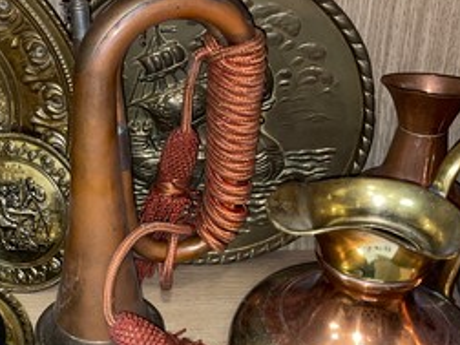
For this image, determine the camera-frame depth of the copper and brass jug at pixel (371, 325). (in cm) about 58.4 centimetres
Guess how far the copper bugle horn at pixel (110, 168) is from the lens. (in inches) about 24.7 inches
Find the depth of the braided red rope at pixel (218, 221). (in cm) about 65.4 centimetres
